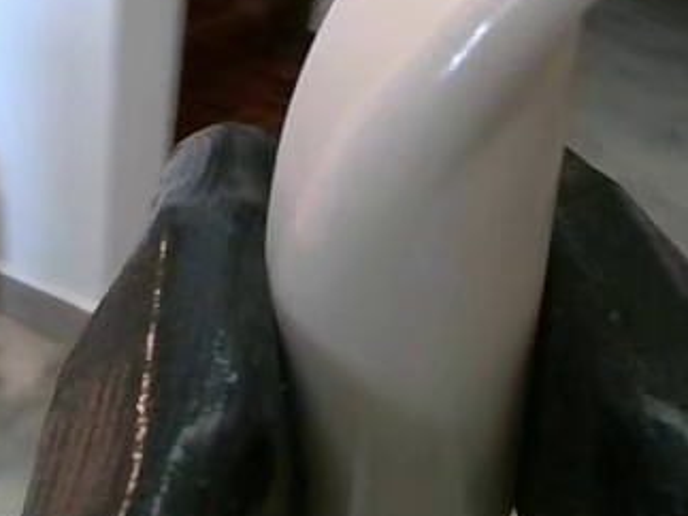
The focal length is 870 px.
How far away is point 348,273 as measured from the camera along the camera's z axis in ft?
0.19

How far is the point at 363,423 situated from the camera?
2.53 inches

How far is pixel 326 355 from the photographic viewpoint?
2.42 inches

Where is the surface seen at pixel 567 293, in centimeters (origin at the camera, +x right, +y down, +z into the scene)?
(1.7, 0.2, 6.7)

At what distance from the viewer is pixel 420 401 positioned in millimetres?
64

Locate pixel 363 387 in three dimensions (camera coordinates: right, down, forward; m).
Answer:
(0.001, 0.009, 0.063)

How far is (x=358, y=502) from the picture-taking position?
0.07 meters

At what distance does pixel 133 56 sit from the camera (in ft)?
3.58

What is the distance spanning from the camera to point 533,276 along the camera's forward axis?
6.3cm

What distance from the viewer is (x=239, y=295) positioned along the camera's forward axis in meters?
0.06

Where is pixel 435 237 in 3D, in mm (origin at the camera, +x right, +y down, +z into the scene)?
(6, -1, 57)

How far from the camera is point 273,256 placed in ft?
0.20
